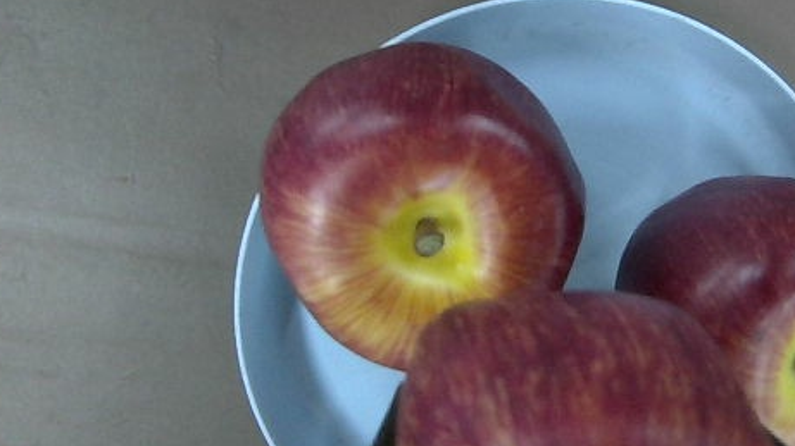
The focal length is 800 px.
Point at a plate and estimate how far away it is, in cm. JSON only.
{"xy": [661, 105], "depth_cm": 23.7}
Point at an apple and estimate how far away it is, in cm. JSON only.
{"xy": [423, 183], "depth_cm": 17.2}
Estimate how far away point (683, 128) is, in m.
0.240
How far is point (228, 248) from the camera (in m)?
0.243
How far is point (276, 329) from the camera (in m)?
0.236
